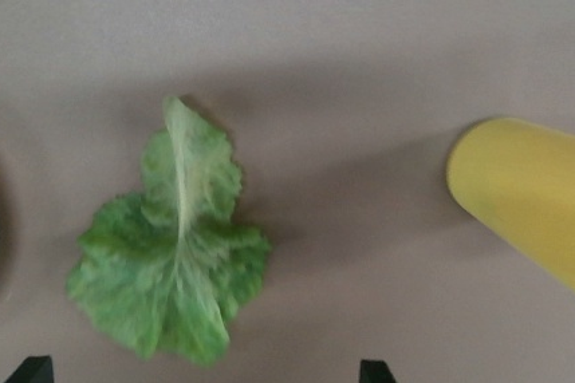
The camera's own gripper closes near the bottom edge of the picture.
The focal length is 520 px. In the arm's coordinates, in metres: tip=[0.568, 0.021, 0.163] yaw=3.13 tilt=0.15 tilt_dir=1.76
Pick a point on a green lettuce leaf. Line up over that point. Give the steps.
Green lettuce leaf: at (169, 263)
Spot straight below the gripper: (217, 213)
Offset right in the image ~ -0.031 m
Offset up in the image ~ -0.030 m
Image right, in the arm's axes = (cos(yaw), sin(yaw)) = (cos(3.13), sin(3.13)) = (-1.000, 0.012)
Image up, in the arm's axes = (-sin(yaw), cos(yaw)) = (-0.012, -1.000)
Move = offset right * image right + offset up * image up = -0.031 * (-1.000, 0.012) + (-0.030) * (-0.012, -1.000) = (0.031, 0.030) m
Goal = tip + move = (0.568, 0.021) + (0.031, 0.030) = (0.599, 0.051) m
Distance to move = sqrt(0.031**2 + 0.030**2) = 0.043 m
Lined up to begin with (within 0.02 m)? 0.043 >= 0.02, so no
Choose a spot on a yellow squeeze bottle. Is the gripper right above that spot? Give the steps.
Yellow squeeze bottle: at (564, 222)
Spot straight below the gripper: (217, 213)
Offset right in the image ~ 0.147 m
Offset up in the image ~ 0.027 m
Image right, in the arm's axes = (cos(yaw), sin(yaw)) = (cos(3.13), sin(3.13)) = (-1.000, 0.012)
Image up, in the arm's axes = (-sin(yaw), cos(yaw)) = (-0.012, -1.000)
Move = offset right * image right + offset up * image up = 0.147 * (-1.000, 0.012) + 0.027 * (-0.012, -1.000) = (-0.147, -0.025) m
Goal = tip + move = (0.568, 0.021) + (-0.147, -0.025) = (0.421, -0.004) m
Distance to move = sqrt((-0.147)**2 + (-0.025)**2) = 0.149 m
Lined up (within 0.02 m)? 0.149 >= 0.02, so no
